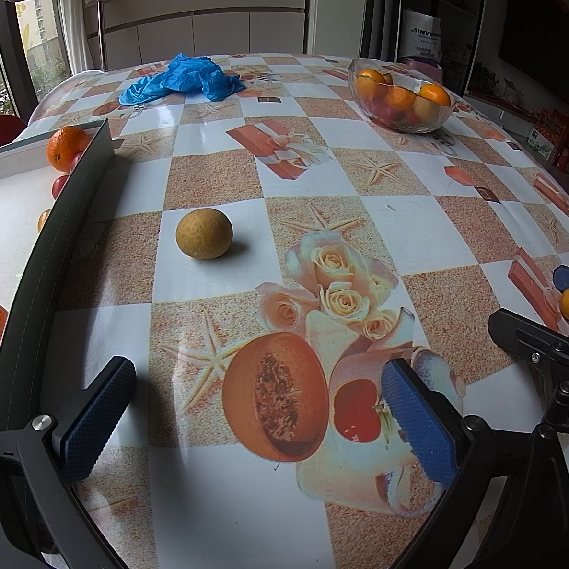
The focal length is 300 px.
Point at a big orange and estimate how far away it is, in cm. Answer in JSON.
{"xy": [69, 140], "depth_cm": 17.9}
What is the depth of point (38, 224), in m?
0.139
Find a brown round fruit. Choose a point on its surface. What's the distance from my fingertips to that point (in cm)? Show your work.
Where the fingertips would meet: at (257, 351), depth ~ 13.1 cm
Brown round fruit: at (205, 231), depth ~ 13.2 cm
Forward = object depth - fingertip depth = 13.2 - 13.1 = 0.1 cm
Right of the fingertips ~ -2.4 cm
Down from the fingertips ~ -5.4 cm
Total distance = sqrt(forward**2 + right**2 + down**2) = sqrt(0.1**2 + (-2.4)**2 + (-5.4)**2) = 5.9 cm
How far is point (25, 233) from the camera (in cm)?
15.7
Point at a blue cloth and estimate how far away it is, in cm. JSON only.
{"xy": [186, 74], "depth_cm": 29.3}
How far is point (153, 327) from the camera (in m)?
0.124
